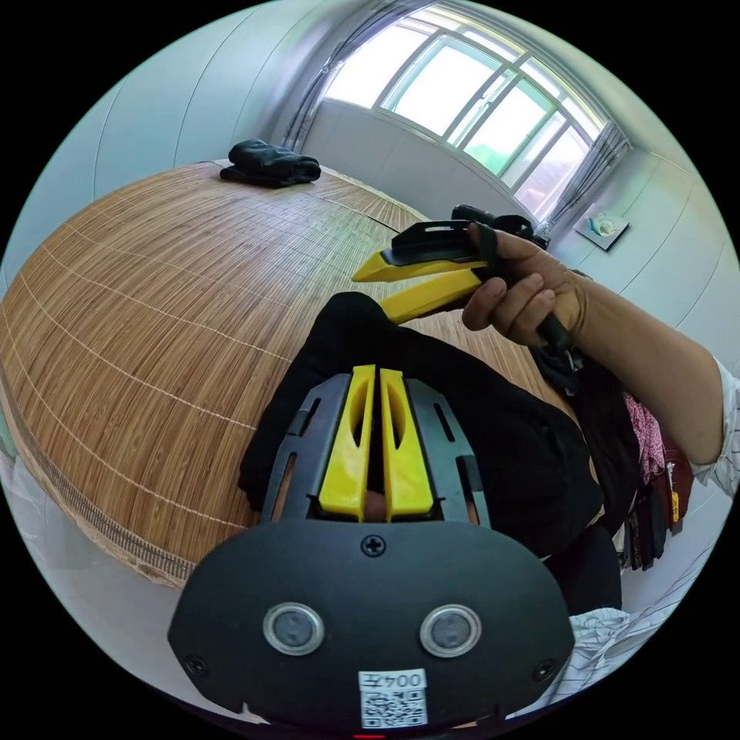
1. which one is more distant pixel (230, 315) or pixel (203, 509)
When pixel (230, 315) and pixel (203, 509) are compared by camera distance, the farther is pixel (230, 315).
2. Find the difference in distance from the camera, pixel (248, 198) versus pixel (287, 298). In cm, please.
In this image, pixel (248, 198) is behind pixel (287, 298) by roughly 12.0cm.
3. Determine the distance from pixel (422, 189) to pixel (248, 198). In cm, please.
The actual distance between pixel (422, 189) and pixel (248, 198) is close to 197.6cm.
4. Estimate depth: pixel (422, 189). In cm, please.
The range from the camera to pixel (422, 189) is 157.6cm.
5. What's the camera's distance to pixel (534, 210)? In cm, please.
The distance between the camera and pixel (534, 210) comes out to 155.7cm.
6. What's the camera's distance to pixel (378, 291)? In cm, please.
Pixel (378, 291) lies at roughly 32.8cm from the camera.
